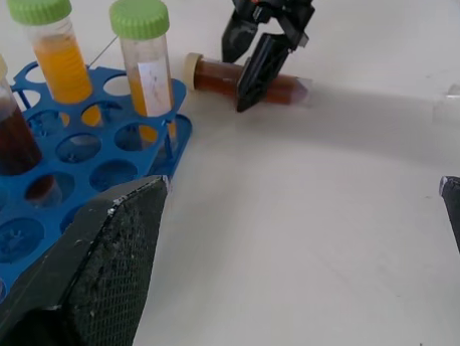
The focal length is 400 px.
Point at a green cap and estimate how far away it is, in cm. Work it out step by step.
Position in the image: (139, 17)
Opposite edges: (110, 18), (168, 18)
Apparent size = 168 − 110 = 58 px
Real size ≈ 3.3 cm
Distance = focal length × real size / apparent size = 400 × 3.3 / 58 = 22.8 cm
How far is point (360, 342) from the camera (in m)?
0.230
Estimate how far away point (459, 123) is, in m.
0.377
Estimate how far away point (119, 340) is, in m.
0.071
